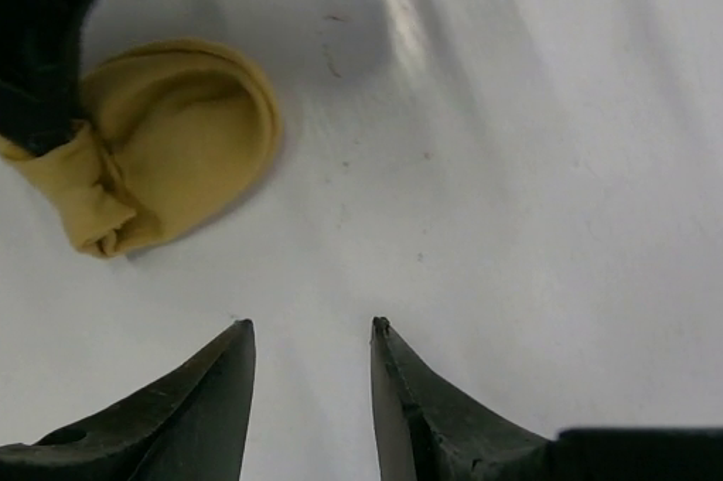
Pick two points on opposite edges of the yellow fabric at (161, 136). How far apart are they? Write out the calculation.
Physical span ≈ 9.3 cm
Opposite edges: (55, 206), (261, 72)
Span in the image = √((261 - 55)² + (206 - 72)²) = 246 px
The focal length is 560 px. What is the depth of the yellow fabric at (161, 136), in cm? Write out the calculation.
Distance = focal length · physical span / span in the image = 560 · 9.3 / 246 = 21.2 cm
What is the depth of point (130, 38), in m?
0.221
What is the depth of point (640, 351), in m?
0.219
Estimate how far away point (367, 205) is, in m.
0.221
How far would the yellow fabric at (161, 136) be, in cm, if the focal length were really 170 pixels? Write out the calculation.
Distance = focal length · physical span / span in the image = 170 · 9.3 / 246 = 6.4 cm
